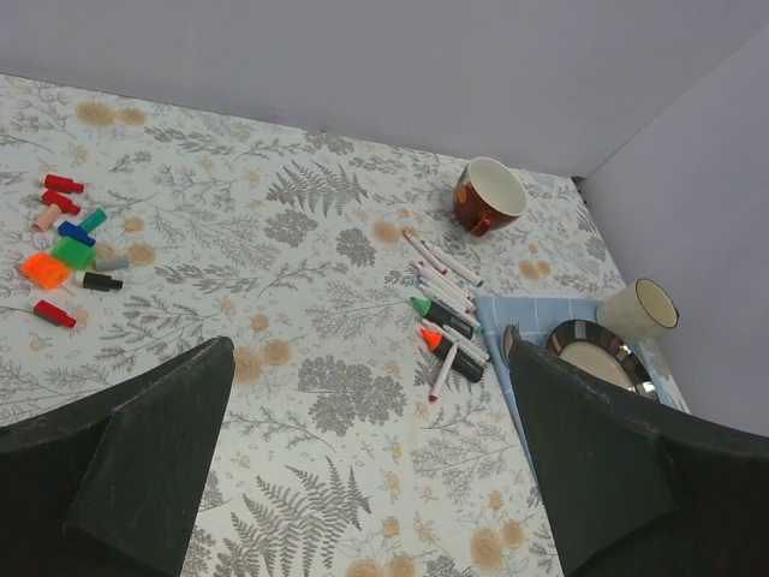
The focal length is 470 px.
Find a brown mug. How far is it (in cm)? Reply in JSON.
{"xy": [489, 197], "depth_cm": 73.3}
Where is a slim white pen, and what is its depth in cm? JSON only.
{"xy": [452, 351], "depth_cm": 58.7}
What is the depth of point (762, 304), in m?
0.731
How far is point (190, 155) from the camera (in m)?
0.584
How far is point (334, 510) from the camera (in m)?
0.452
